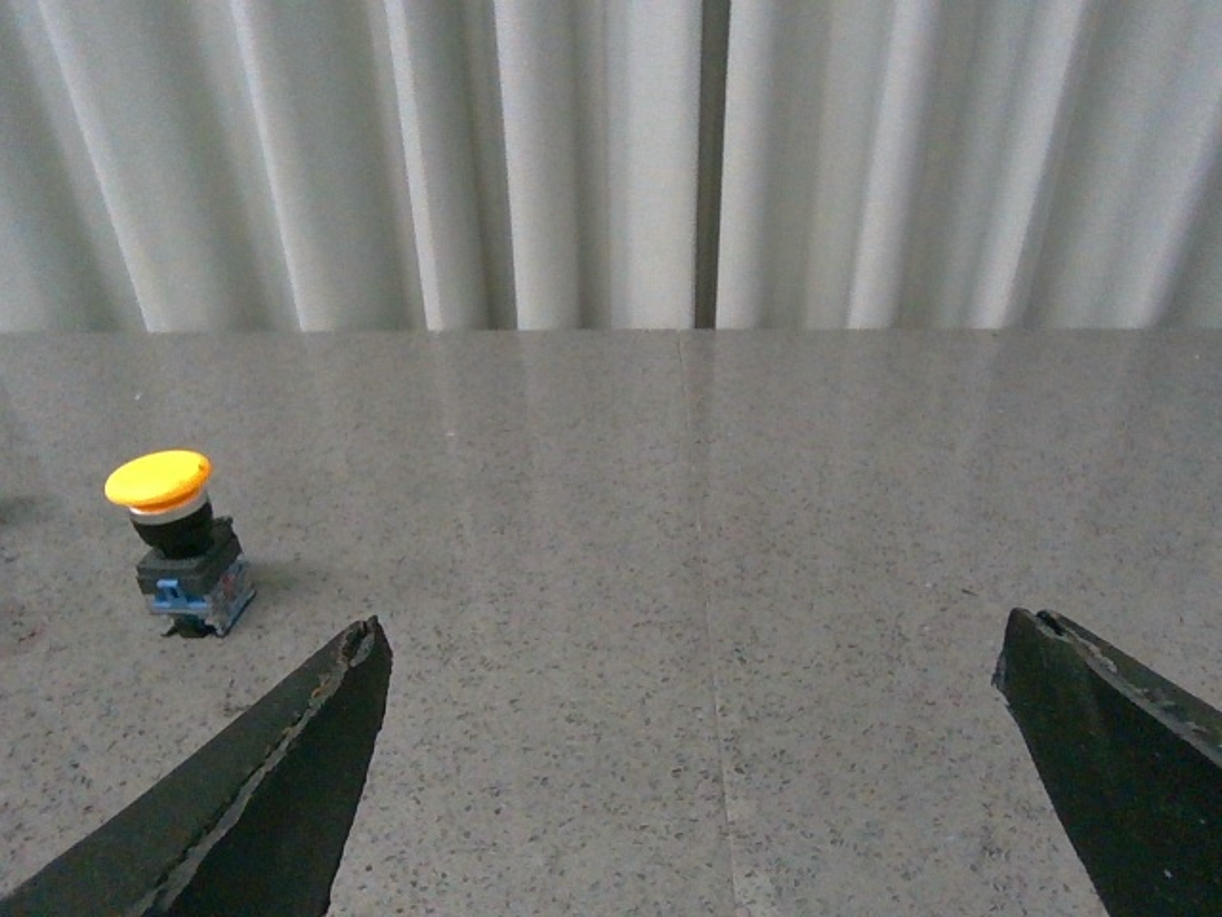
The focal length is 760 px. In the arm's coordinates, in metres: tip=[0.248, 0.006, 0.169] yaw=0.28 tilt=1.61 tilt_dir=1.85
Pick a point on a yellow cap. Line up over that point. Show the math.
Yellow cap: pixel (155, 482)
Where the gripper would land: below the image
Gap right in the image ≈ -0.193 m
Gap up in the image ≈ 0.184 m
Image right, in the arm's axes = (cos(yaw), sin(yaw)) = (cos(0.28), sin(0.28)) = (0.961, 0.276)
Image up, in the arm's axes = (-sin(yaw), cos(yaw)) = (-0.276, 0.961)
Move = gap right · image right + gap up · image up = -0.193 · (0.961, 0.276) + 0.184 · (-0.276, 0.961) = (-0.236, 0.124) m
New position = tip + move = (0.248, 0.006) + (-0.236, 0.124) = (0.012, 0.130) m
Length of the move = √((-0.236)² + 0.124²) = 0.267 m
Lined up to begin with (within 0.02 m)? 0.267 ≥ 0.02, so no
